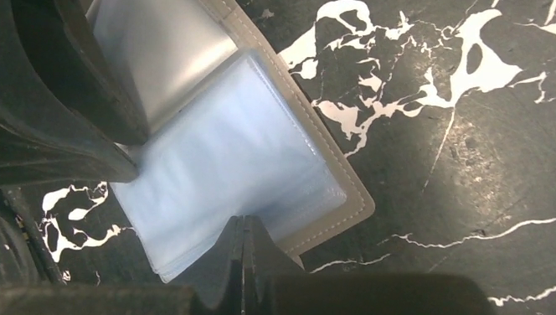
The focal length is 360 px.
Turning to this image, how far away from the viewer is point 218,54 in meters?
0.154

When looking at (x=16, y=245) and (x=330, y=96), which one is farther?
(x=16, y=245)

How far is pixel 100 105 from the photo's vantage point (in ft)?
0.474

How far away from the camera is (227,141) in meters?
0.153

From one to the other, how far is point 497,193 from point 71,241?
0.215m

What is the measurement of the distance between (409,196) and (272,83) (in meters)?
0.071

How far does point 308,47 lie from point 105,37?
0.314 ft

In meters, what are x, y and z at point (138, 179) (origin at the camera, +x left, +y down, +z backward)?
(0.066, 0.010, -0.167)

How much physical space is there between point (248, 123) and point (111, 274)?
0.124 m

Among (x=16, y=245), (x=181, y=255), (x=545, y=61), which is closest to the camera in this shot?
(x=545, y=61)

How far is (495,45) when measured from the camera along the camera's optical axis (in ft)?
0.442

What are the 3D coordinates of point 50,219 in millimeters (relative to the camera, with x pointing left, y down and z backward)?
(135, 37, -204)

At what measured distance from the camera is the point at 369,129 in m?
0.149

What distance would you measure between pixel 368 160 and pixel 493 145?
0.044 metres

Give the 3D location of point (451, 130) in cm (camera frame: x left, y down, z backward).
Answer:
(-6.5, -1.0, -14.2)

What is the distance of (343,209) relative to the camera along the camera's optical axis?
15.2cm

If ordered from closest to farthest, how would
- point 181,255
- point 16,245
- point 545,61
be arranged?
point 545,61 → point 181,255 → point 16,245

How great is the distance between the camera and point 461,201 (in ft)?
0.472

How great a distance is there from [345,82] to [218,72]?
0.053 meters

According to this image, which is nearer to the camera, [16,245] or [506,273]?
[506,273]

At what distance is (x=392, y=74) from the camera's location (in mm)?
145

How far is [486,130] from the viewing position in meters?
0.139
